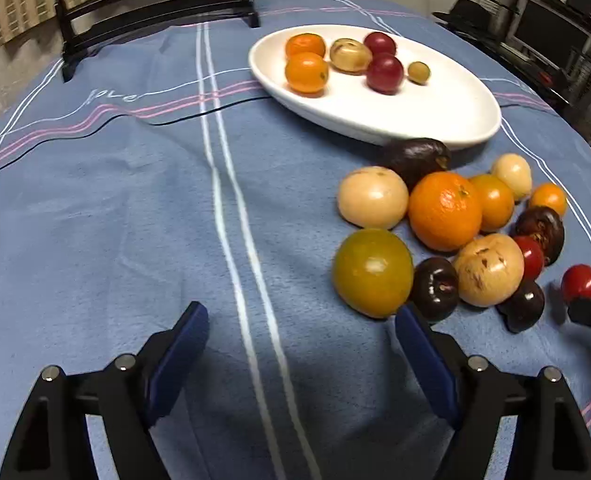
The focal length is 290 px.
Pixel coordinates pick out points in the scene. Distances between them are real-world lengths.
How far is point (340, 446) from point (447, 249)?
4.56 inches

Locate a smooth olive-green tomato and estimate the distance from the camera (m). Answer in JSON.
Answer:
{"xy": [371, 272], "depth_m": 0.118}

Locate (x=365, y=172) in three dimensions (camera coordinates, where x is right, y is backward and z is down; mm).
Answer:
(39, -155, -37)

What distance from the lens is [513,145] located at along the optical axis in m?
0.228

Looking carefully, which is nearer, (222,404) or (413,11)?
(222,404)

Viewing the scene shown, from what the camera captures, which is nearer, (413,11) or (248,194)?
(248,194)

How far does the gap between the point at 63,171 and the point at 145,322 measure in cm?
16.1

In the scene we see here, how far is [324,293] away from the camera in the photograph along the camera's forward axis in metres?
0.140

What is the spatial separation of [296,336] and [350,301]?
0.099ft

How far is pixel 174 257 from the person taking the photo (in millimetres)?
147

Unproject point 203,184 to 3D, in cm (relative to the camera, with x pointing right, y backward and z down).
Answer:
(-5.6, -16.7, -3.3)

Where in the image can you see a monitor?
(549,31)

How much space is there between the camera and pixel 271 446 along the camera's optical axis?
0.098 metres

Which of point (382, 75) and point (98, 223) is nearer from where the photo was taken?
point (98, 223)

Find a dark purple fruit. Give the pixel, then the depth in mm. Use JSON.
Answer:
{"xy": [416, 155], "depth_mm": 155}

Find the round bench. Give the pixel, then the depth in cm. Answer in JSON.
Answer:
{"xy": [67, 211], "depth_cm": 16.0}

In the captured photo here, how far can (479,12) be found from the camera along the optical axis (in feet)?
2.457

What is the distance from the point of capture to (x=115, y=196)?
16.7 centimetres

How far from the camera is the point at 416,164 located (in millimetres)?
155

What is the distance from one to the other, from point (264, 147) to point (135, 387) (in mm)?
177

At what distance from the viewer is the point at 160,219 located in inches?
6.27

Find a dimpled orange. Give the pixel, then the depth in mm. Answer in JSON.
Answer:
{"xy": [444, 210], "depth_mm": 136}
